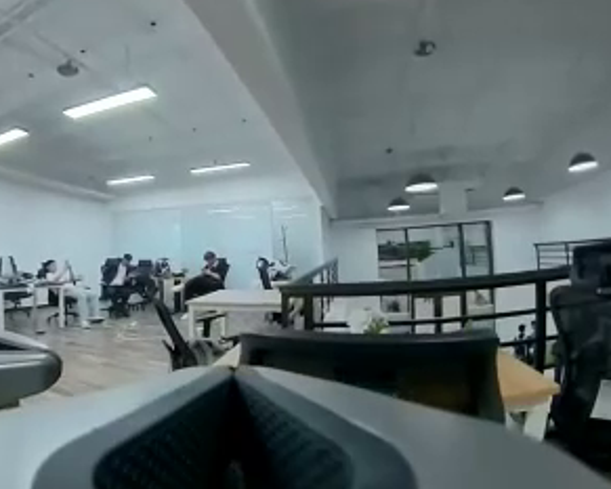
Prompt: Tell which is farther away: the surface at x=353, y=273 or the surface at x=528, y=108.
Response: surface at x=353, y=273

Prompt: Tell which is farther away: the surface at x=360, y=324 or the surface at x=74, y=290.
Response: surface at x=74, y=290

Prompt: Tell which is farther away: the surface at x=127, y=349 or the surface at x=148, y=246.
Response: surface at x=148, y=246

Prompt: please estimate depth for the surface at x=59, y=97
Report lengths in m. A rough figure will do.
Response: 3.2

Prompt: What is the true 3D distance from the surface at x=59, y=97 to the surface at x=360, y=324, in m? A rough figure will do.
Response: 4.6

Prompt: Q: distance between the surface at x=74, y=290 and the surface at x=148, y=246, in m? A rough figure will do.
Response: 1.6

